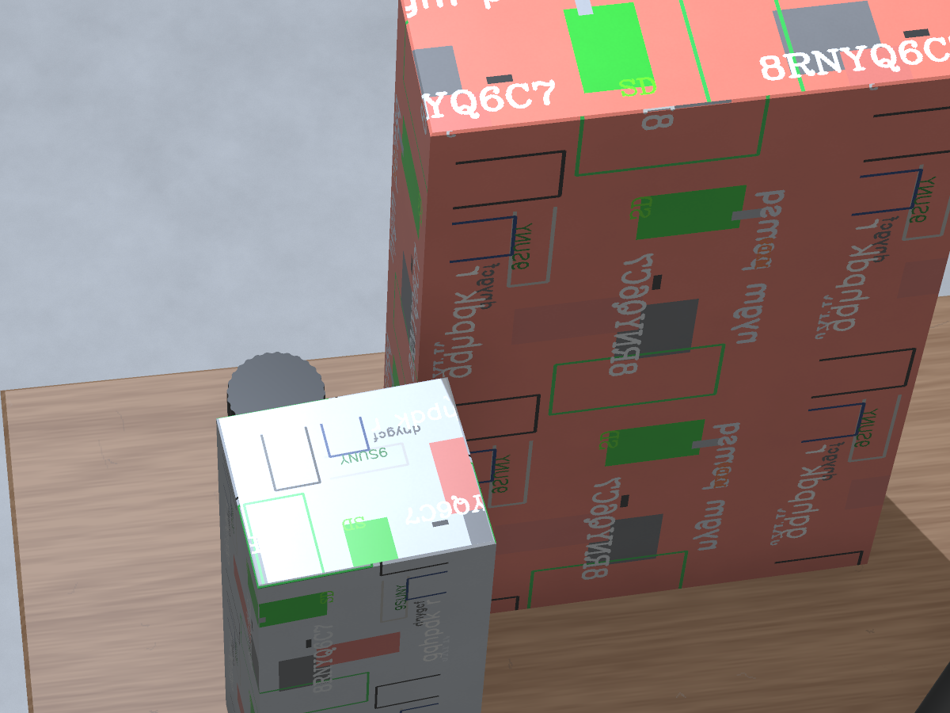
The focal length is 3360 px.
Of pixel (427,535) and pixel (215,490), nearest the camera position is pixel (427,535).
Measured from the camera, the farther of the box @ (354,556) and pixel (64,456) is pixel (64,456).
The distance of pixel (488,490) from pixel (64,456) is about 7.9 inches.
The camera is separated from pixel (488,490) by 48.3 inches.
